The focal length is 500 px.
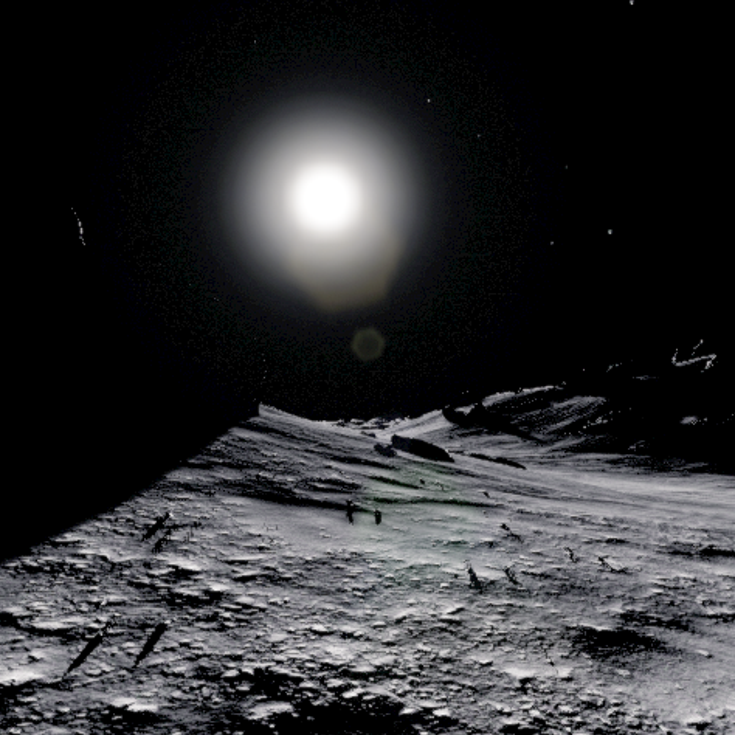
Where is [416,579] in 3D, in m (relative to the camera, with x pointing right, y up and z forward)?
(0.26, -1.12, 2.53)

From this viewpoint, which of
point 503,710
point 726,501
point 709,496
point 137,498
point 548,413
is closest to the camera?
point 503,710

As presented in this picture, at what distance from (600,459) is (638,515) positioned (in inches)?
1208

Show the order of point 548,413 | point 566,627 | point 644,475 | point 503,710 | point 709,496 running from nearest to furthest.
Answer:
point 503,710, point 566,627, point 709,496, point 644,475, point 548,413

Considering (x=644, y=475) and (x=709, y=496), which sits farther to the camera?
(x=644, y=475)

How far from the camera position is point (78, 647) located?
61.7 inches

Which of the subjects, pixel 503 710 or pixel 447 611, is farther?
pixel 447 611

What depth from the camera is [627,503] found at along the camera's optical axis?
26.3 feet

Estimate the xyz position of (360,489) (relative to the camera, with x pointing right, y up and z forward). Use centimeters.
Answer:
(-7, -135, 529)

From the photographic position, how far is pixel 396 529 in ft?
11.8

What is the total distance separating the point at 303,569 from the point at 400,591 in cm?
52

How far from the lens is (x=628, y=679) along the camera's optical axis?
165 centimetres

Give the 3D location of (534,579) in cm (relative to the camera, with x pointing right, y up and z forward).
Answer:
(94, -120, 271)

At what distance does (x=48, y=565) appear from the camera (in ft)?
7.44

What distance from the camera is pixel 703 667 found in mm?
1798

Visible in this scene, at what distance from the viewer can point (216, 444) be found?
246 inches

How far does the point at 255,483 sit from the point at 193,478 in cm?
57

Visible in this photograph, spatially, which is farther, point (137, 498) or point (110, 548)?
point (137, 498)

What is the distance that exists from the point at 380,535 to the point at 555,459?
113 feet

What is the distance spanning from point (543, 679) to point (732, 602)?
1.75m

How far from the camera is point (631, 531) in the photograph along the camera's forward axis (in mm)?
4574

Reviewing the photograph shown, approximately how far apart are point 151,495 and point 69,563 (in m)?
1.65

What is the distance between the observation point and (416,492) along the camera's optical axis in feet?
18.1
